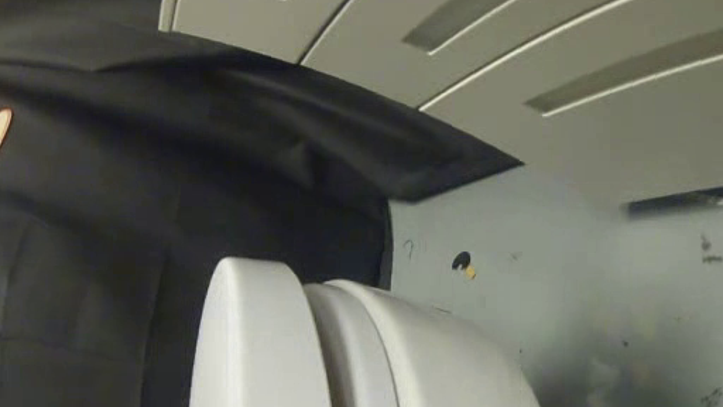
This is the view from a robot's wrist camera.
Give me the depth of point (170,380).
86.1 cm
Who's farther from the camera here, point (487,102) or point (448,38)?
point (487,102)
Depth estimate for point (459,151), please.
94.1 cm
